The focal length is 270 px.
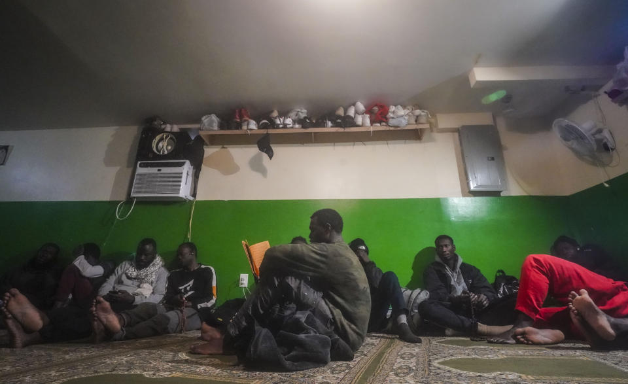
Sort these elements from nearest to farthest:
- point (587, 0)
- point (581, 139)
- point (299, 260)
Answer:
point (299, 260) < point (587, 0) < point (581, 139)

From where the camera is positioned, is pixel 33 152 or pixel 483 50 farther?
pixel 33 152

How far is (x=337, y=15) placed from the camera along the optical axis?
2.48 meters

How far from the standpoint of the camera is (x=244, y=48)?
285 centimetres

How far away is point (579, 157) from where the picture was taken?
3279 millimetres

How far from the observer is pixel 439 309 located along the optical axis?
91.7 inches

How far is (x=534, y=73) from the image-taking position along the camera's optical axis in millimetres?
3080

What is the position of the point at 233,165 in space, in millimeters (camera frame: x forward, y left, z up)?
(3912, 1147, 375)

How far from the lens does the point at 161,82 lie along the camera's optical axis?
11.0 ft

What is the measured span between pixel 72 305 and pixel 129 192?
155 centimetres

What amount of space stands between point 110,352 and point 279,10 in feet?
9.34

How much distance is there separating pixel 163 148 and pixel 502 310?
14.4 feet

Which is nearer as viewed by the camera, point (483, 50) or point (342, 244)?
point (342, 244)

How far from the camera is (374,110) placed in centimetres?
369

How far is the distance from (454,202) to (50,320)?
170 inches

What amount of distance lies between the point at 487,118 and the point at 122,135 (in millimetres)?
5418

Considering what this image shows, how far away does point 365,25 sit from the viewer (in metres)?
2.58

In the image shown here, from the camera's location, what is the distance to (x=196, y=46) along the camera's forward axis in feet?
9.27

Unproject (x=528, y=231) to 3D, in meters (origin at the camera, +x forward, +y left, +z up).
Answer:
(3.33, -2.61, -0.49)

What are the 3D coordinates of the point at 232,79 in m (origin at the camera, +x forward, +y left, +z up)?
(3.30, 0.98, 1.36)

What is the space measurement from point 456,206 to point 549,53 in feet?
6.18

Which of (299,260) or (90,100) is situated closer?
(299,260)

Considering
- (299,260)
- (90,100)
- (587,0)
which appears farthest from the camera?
(90,100)
